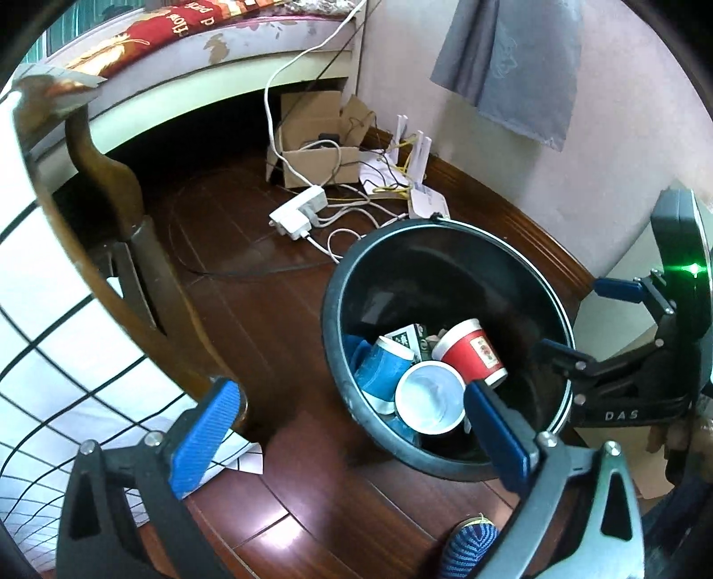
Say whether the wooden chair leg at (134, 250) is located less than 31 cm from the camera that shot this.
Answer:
no
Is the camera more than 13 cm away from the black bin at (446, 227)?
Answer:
yes
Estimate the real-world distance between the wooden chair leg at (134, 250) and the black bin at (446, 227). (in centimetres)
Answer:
The wooden chair leg at (134, 250) and the black bin at (446, 227) sit about 56.1 cm from each other.
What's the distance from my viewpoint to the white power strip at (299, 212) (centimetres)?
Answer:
From the viewpoint of this photo, the white power strip at (299, 212) is 53.6 cm away.
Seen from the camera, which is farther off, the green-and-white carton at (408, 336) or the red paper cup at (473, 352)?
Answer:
Ranking the green-and-white carton at (408, 336) and the red paper cup at (473, 352) by depth, the farther comes out as the green-and-white carton.
